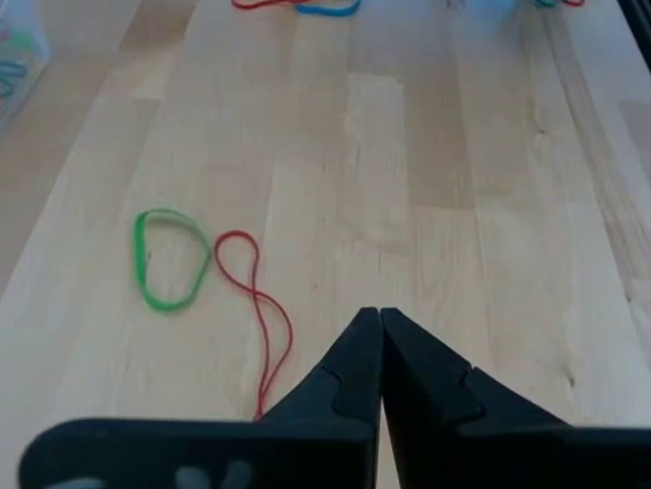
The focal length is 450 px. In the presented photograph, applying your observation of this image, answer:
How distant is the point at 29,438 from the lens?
21.2 cm

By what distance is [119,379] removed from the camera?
0.230 m

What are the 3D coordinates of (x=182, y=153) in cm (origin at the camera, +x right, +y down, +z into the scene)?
(-10.0, -6.3, 31.2)

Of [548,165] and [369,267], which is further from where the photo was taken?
[548,165]

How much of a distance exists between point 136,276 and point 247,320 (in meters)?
0.071

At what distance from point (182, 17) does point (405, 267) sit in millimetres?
298

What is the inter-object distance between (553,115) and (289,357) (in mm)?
297

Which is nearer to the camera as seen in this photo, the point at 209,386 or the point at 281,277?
the point at 209,386

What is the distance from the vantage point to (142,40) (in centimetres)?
37.1

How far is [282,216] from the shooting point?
292 millimetres

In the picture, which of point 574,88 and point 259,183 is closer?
point 259,183

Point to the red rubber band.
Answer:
[256,300]

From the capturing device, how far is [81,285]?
254mm

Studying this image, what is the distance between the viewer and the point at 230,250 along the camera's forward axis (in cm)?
27.6

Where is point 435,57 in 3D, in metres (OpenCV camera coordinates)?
(0.097, -0.165, 0.394)

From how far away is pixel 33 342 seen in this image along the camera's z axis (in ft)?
0.773

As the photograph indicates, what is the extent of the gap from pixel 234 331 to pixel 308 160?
135 millimetres

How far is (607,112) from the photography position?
0.378m
